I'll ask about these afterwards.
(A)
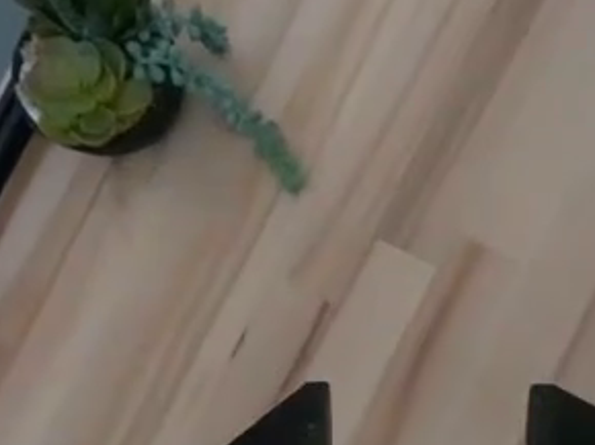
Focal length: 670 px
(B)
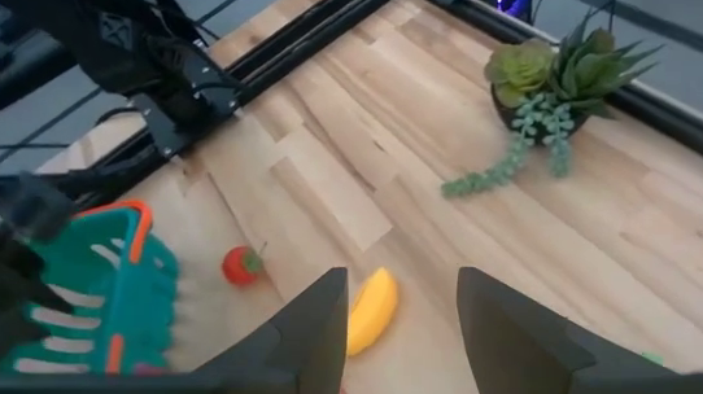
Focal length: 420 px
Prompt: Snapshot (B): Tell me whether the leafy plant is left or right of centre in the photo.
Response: right

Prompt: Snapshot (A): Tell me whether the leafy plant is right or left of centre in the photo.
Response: left

